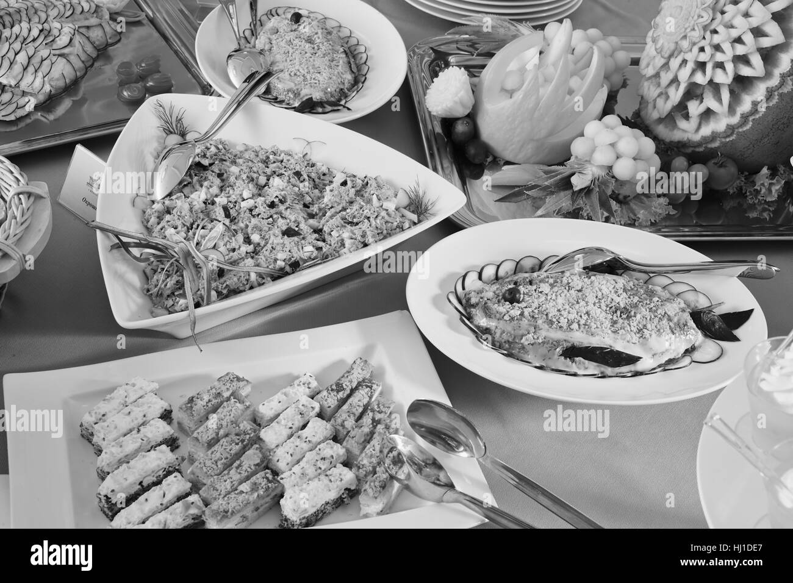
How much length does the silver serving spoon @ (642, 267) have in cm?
22.5 cm

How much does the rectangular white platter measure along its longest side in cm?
39.0 cm

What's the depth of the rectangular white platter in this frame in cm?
89.8 cm

